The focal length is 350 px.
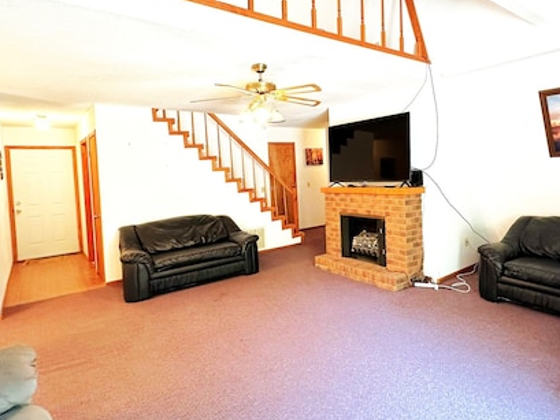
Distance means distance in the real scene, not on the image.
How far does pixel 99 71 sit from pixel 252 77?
1365mm

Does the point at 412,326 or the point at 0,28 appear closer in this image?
the point at 0,28

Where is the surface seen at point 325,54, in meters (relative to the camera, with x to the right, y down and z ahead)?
(0.40, -1.35, 2.86)

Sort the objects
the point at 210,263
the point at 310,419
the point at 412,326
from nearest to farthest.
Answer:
the point at 310,419, the point at 412,326, the point at 210,263

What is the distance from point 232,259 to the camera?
4.84 meters

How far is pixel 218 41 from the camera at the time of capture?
2.52 metres

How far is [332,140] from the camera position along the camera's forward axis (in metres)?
4.83

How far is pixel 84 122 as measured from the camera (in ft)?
18.9

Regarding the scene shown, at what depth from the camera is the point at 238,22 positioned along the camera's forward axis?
242cm

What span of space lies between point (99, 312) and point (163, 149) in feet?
7.63

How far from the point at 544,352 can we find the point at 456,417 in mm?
1065

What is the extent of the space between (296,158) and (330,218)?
3074 millimetres

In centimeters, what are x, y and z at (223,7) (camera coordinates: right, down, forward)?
(-37, -140, 236)

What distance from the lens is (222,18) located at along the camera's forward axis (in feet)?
7.75

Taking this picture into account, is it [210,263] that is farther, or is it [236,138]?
[236,138]

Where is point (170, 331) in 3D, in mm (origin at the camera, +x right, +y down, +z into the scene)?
(-925, 1051, 3341)

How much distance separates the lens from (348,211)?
4617 mm

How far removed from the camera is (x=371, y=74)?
134 inches

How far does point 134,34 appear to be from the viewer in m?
2.42

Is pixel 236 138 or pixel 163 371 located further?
pixel 236 138

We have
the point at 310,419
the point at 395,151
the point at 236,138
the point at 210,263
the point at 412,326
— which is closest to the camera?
the point at 310,419

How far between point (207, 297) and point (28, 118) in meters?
4.23

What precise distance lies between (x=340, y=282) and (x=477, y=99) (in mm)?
2767
